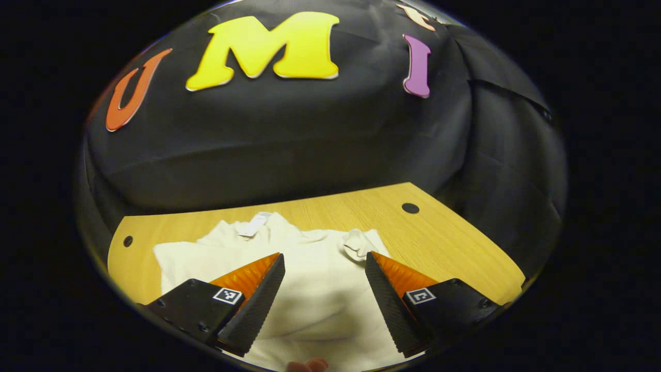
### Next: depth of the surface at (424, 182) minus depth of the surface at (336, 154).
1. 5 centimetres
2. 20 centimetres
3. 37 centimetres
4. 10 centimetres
2

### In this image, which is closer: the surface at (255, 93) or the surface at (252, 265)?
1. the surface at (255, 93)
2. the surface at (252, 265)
2

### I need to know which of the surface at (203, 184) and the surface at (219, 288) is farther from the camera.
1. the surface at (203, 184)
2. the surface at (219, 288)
1

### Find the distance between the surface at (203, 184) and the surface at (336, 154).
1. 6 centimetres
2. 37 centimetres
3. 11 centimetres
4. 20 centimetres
2

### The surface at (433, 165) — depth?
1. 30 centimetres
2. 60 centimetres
2

